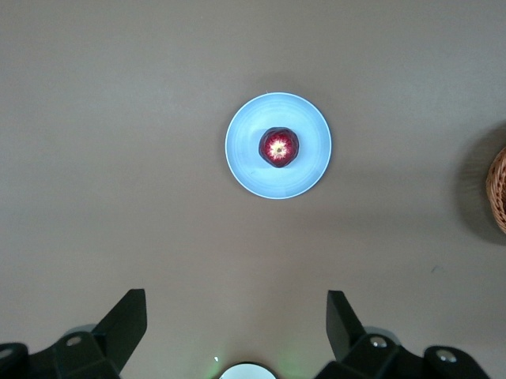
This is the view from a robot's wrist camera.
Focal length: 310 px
Return the name of the smaller real object: the blue plate @ [274, 110] or the apple. the apple
What 3D move in camera directions (left/right, up/down, forward/back) takes the blue plate @ [274, 110] to the position of the apple @ [278, 148]? [centimetres] right 0.3 centimetres, down 8.1 centimetres, back 6.2 centimetres
